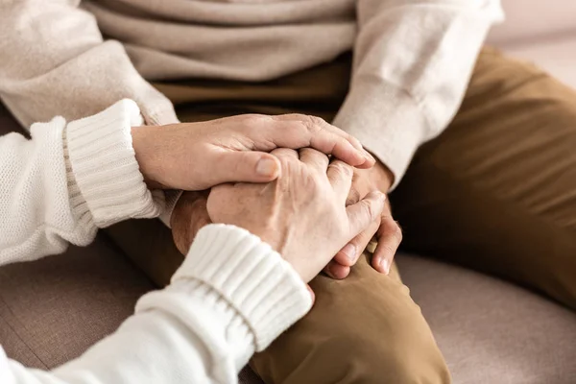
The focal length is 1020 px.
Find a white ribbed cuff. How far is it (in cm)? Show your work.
Location: (248, 279)
Edge pixels: (196, 237), (297, 320)
Size in the image = √((297 − 196)² + (320 − 237)²) = 131 px
Real size ≈ 8.8 cm
Depth = focal length × real size ÷ size in the image = 1020 × 8.8 ÷ 131 = 68.5 cm
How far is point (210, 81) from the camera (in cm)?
94.3
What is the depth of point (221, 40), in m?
0.926
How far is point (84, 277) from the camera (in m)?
0.849
